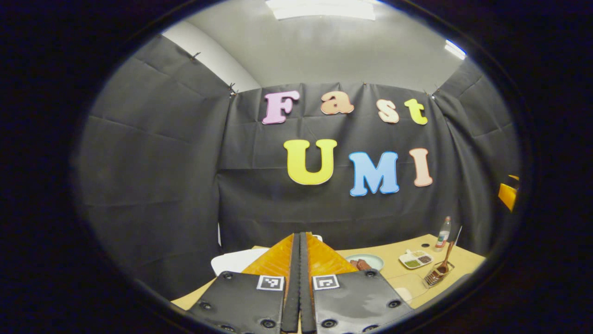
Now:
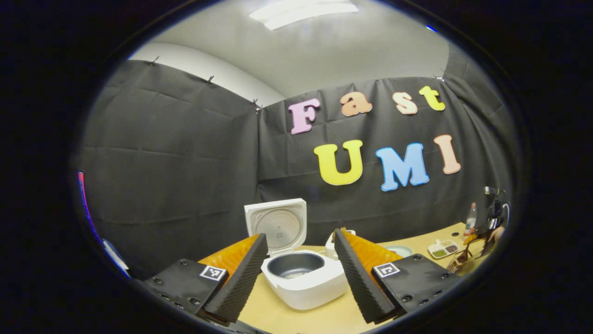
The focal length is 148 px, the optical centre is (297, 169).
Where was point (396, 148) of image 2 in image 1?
[370, 154]
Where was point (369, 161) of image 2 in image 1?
[340, 163]
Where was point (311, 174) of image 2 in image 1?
[277, 169]
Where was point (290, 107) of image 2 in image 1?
[266, 96]
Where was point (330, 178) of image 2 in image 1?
[297, 176]
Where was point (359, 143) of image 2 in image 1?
[334, 143]
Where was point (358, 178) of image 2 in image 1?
[327, 179]
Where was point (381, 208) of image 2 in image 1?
[346, 213]
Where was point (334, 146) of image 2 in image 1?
[306, 143]
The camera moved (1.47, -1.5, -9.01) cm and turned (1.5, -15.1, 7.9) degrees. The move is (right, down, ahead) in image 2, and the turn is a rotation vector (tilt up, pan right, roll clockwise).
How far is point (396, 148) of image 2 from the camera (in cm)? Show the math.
In image 1: (370, 154)
Lens distortion: too large to triangulate
Estimated depth ≈ 82.6 cm
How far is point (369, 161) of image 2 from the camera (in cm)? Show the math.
In image 1: (340, 163)
Lens distortion: too large to triangulate
Estimated depth ≈ 90.6 cm
